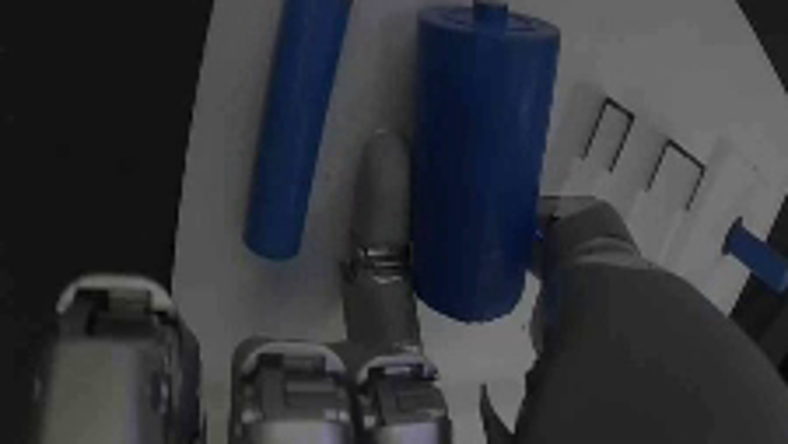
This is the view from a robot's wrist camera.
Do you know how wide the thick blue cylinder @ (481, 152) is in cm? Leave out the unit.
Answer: 3.2
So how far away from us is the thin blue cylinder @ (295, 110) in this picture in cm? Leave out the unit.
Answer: 9.3
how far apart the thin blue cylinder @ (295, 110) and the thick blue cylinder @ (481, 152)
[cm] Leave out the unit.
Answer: 4.2
